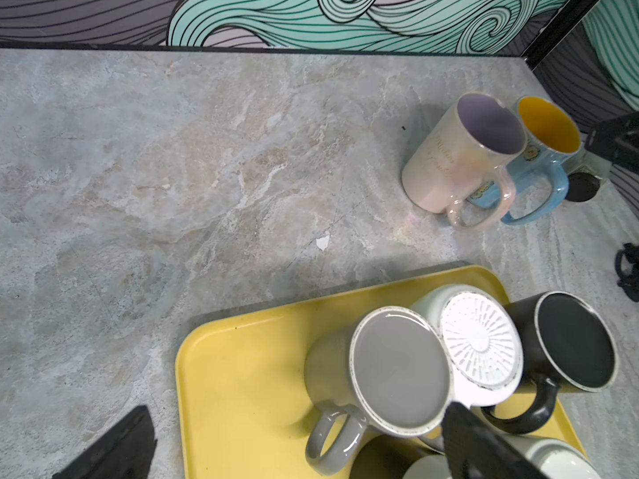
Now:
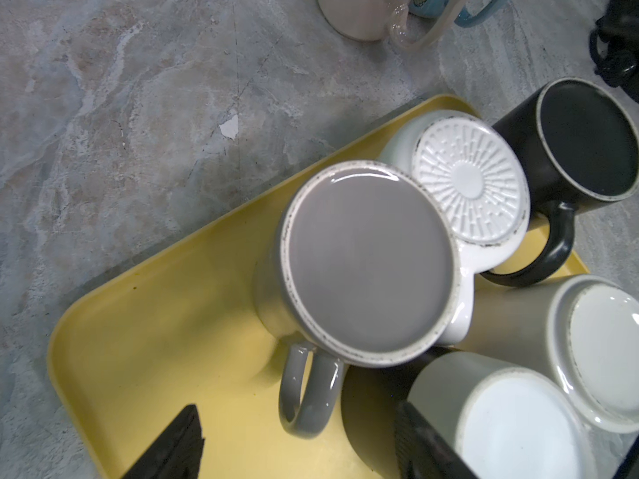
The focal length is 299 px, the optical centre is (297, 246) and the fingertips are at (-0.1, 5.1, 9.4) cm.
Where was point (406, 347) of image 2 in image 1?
[408, 428]
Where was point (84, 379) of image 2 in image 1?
[188, 377]
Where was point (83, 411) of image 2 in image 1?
[184, 399]
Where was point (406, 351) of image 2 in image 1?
[408, 431]
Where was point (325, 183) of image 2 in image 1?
[383, 314]
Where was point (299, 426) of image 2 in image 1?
[322, 462]
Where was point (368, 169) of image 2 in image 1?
[410, 315]
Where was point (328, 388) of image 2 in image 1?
[351, 443]
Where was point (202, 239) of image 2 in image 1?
[285, 311]
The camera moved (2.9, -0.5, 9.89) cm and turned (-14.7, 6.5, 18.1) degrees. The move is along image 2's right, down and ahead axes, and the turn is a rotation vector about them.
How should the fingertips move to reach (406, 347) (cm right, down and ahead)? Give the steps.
Same point in image 1: (408, 428)
Lens distortion: small, but non-square pixels can throw off triangulation
Estimated depth ≈ 11.0 cm
Right of the camera ≈ 4.0 cm
Down from the camera ≈ 3.5 cm
Offset = (right, down, depth) - fingertips = (4.0, 3.5, 11.0) - (-0.1, 5.1, 9.4) = (4.1, -1.6, 1.6) cm
Is that point where the fingertips would close? no
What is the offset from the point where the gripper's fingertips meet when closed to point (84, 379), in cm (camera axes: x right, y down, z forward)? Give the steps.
Same point in image 1: (188, 377)
Lens distortion: small
Without the rotation = (188, 377) rotated by (14.7, -6.5, -18.1) degrees = (193, 328)
Disparity in x = 193 - 84 = 109 px
Pixels from centre = 193 - 297 = -104 px
Depth = (focal length × move right - pixels from centre × move ahead) / disparity = (299 × 2.9 - (-104) × 9.89) / 109 = (867.1 - (-1028.56)) / 109 = 1895.66 / 109 = 17.4 cm
Right of the camera ≈ -12.4 cm
Down from the camera ≈ 7.2 cm
Offset = (right, down, depth) - fingertips = (-12.4, 7.2, 17.4) - (-0.1, 5.1, 9.4) = (-12.3, 2.1, 8.0) cm
Is that point where the fingertips would close? no
